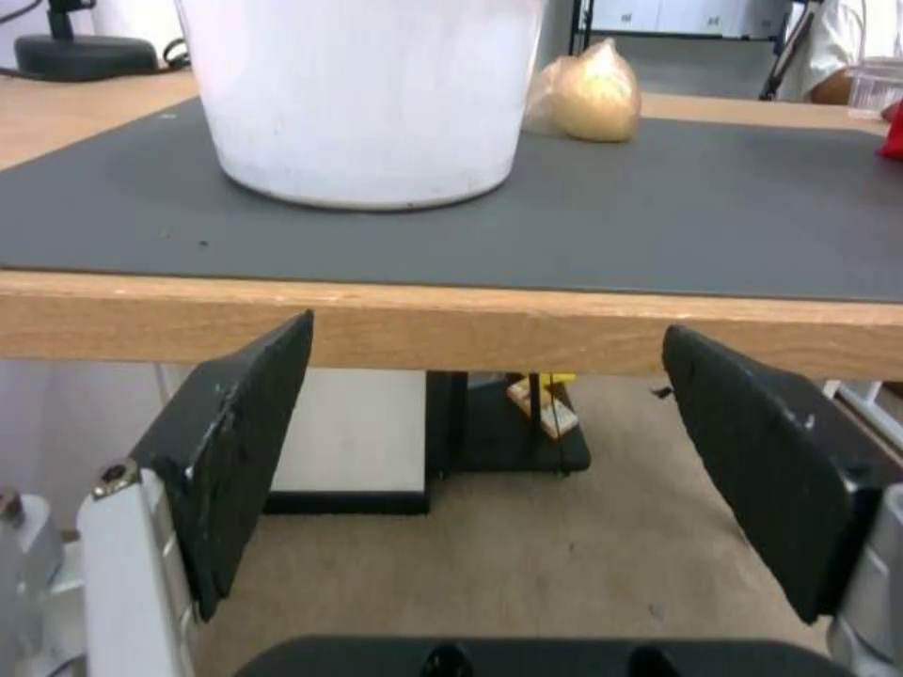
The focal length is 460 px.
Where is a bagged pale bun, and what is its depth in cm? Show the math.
Location: (597, 90)
Edge pixels: (554, 90), (639, 90)
Apparent size = 639 − 554 = 85 px
Real size ≈ 7.6 cm
Distance from the camera = focal length × real size ÷ apparent size = 460 × 7.6 ÷ 85 = 41.1 cm
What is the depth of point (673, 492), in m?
1.22
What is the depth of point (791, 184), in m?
0.34
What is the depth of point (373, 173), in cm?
22.9
